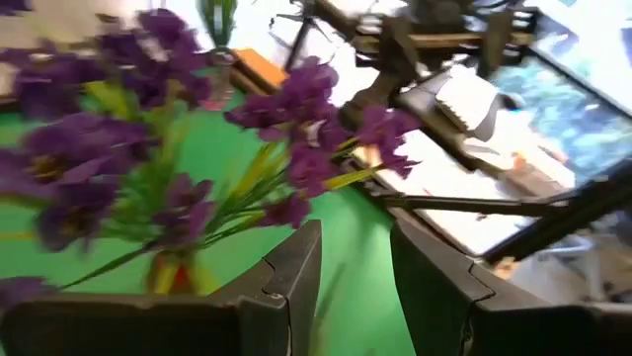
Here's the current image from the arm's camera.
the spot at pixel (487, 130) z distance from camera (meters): 1.003
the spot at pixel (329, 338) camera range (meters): 0.455
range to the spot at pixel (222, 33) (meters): 0.562
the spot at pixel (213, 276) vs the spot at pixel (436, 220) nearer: spot at pixel (213, 276)
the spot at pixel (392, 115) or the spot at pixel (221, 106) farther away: spot at pixel (221, 106)
